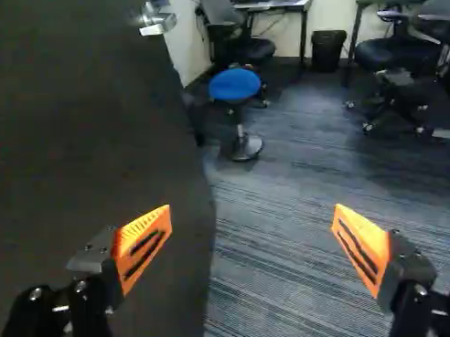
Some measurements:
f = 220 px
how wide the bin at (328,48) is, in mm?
315

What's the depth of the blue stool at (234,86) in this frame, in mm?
1271

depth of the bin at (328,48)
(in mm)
2382

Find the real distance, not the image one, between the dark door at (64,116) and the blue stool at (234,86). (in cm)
104.7

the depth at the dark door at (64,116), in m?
0.308

